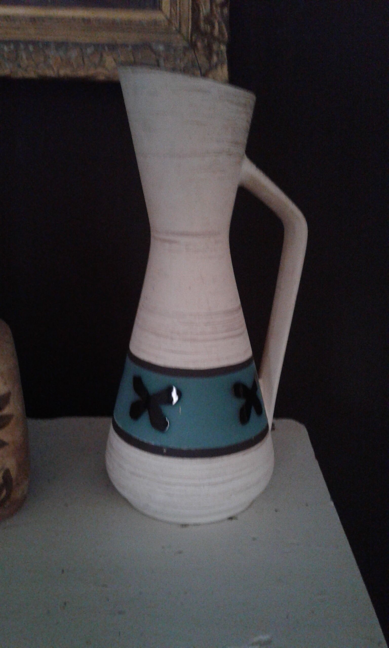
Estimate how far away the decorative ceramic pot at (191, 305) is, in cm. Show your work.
Edges: (214, 81), (200, 523)
Physical size ≈ 32.4 cm
Apparent size = √((214 - 200)² + (523 - 81)²) = 442 px
Focal length ≈ 540 px
Depth = focal length × physical size / apparent size = 540 × 32.4 / 442 = 39.6 cm
